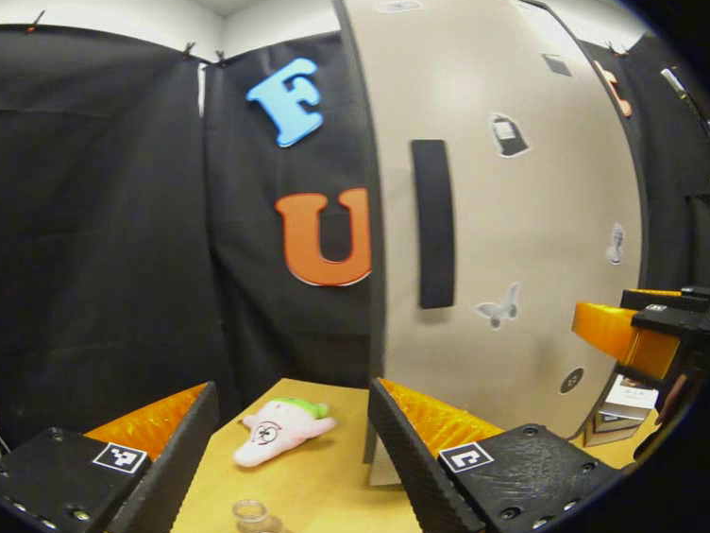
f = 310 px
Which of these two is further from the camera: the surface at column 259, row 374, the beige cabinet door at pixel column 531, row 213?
surface at column 259, row 374
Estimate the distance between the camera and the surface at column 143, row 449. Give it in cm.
6.6
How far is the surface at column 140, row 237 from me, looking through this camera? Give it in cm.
66.5
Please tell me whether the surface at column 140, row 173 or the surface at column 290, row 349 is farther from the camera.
surface at column 290, row 349
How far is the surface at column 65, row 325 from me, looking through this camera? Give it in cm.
48.6
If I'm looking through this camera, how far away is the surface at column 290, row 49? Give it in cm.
75.2
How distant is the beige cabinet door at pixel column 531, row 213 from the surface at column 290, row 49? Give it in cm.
98.7
